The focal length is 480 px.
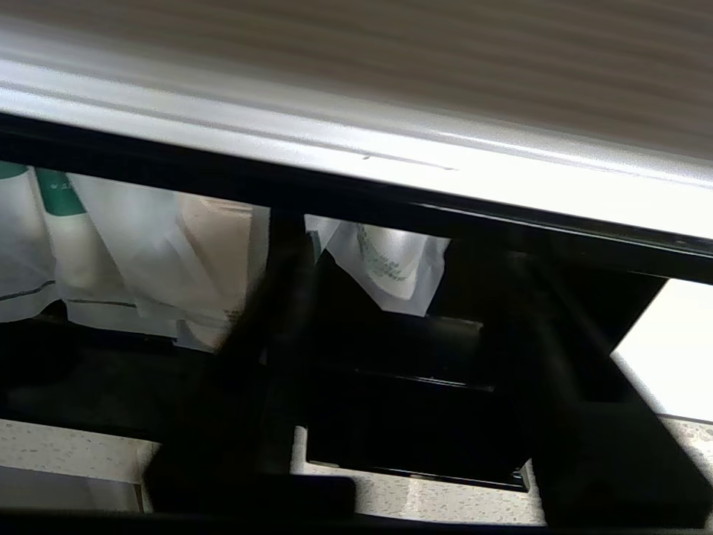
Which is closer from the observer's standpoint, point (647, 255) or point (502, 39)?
point (502, 39)

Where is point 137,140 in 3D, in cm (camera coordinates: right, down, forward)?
(-4.2, -2.4, 9.2)

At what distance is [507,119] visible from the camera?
8.6 centimetres

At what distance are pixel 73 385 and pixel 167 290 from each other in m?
0.052

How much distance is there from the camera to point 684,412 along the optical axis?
0.268 m

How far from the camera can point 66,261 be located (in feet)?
0.582

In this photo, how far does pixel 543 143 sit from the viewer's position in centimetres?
8.8

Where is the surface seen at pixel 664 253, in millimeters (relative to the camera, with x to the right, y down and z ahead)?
(65, -3, 100)

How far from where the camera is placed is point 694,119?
0.085 m

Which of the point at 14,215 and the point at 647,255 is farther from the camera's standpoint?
the point at 14,215

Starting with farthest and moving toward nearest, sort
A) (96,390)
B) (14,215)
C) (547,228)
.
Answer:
(96,390) > (14,215) > (547,228)

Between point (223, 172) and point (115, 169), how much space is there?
0.072ft

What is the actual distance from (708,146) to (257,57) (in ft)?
0.274

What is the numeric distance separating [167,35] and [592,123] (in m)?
0.074

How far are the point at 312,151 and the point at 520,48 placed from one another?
0.040 m

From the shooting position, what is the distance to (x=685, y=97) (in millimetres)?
83

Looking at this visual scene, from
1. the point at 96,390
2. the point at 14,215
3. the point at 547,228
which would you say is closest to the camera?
the point at 547,228

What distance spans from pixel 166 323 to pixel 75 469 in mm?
154

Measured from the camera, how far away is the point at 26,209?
0.156 m

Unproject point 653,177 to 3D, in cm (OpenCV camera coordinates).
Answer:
(5.8, -1.7, 9.2)

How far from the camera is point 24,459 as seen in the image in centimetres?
28.2

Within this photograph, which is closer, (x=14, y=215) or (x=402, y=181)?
(x=402, y=181)

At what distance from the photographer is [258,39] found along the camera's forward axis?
0.255 feet
